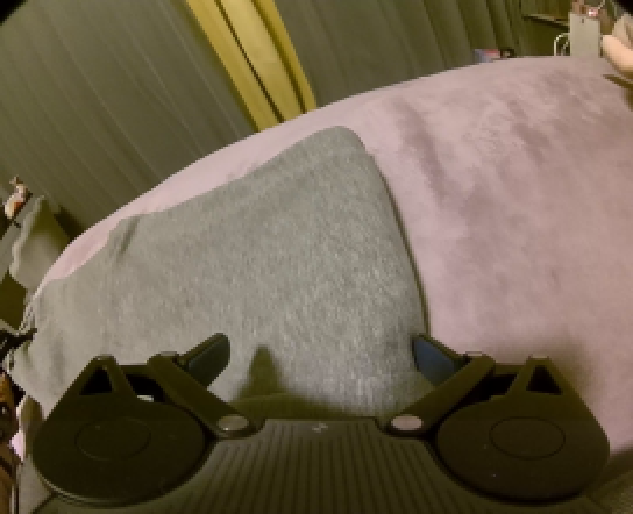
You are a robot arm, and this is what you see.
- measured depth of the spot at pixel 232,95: 96.5 cm
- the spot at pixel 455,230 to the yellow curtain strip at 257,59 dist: 104.7 cm
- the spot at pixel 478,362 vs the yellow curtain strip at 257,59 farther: the yellow curtain strip at 257,59
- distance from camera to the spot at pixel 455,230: 20.3 cm
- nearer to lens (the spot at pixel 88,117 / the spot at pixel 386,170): the spot at pixel 386,170
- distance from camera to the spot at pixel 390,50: 84.1 cm
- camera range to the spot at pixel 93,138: 98.0 cm
